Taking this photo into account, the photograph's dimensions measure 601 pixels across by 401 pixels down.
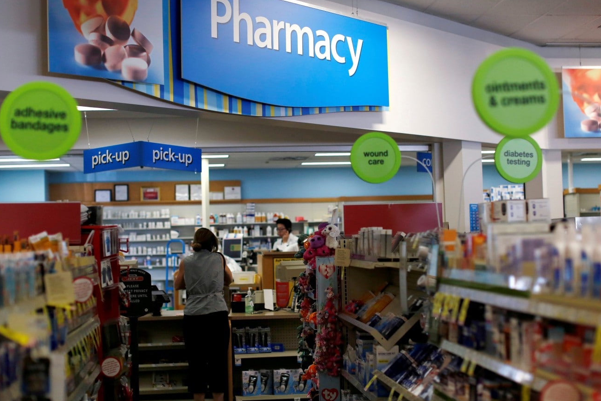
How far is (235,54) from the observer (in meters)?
6.28

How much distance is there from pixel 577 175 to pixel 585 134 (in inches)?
268

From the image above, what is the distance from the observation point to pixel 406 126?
7822 millimetres

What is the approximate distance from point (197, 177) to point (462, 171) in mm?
7433

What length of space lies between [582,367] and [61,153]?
2.30m

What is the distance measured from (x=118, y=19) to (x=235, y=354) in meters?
3.53

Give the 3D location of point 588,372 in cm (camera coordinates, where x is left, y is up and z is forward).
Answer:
(-80, -48, 170)

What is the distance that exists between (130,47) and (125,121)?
147 inches

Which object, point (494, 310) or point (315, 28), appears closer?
point (494, 310)

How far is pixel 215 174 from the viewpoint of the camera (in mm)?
14887

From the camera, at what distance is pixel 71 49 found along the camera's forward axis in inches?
202

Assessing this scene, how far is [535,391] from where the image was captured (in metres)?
2.08

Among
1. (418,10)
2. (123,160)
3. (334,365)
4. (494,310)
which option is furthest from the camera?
(418,10)

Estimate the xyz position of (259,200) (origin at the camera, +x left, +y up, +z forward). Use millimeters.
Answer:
(958, 1, 14685)

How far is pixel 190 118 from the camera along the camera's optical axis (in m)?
8.91

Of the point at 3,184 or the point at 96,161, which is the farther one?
the point at 3,184

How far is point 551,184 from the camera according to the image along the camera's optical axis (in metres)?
9.51

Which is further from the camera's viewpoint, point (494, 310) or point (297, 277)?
point (297, 277)

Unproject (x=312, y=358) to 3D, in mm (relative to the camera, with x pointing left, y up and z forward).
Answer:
(-105, -1396, 5477)

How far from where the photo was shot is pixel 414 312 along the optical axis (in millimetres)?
3556

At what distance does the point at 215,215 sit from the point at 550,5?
877cm

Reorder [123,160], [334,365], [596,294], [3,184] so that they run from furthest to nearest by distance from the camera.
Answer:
[3,184]
[123,160]
[334,365]
[596,294]

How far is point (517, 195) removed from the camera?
42.5 ft
